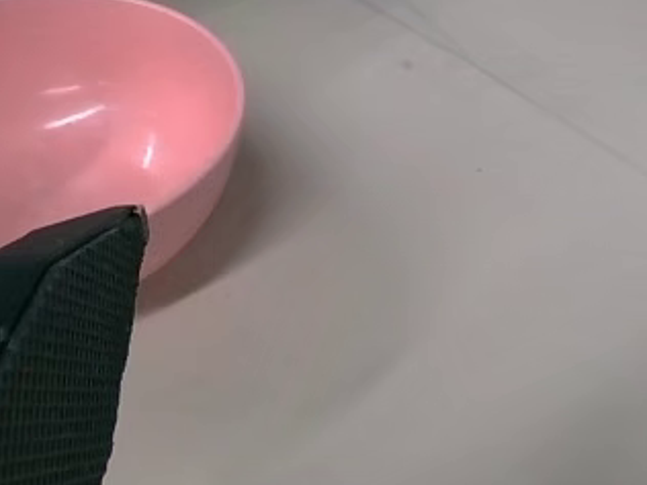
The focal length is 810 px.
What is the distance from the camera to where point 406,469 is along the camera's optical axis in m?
0.227

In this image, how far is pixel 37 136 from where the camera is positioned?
29.5 centimetres

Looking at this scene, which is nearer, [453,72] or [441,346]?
[441,346]

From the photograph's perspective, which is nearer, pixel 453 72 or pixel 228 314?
pixel 228 314

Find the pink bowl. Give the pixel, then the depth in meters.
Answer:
[15,123], 0.293 meters

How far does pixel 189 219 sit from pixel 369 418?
7.7 centimetres

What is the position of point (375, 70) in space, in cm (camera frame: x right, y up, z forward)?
(2.3, 7.7, 35.7)

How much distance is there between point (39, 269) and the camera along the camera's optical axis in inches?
3.09

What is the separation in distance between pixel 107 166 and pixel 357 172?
0.303 feet

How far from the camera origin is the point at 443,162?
0.315 metres

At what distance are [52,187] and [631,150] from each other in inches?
8.95

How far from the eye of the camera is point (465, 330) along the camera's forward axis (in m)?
0.258

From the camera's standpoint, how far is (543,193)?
0.306 meters

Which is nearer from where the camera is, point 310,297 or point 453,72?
point 310,297

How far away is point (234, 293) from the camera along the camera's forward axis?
0.867ft

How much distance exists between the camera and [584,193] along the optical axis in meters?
0.307

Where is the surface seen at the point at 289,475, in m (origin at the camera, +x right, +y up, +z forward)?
(-0.009, -0.062, 0.224)

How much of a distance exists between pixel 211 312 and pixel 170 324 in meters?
0.013
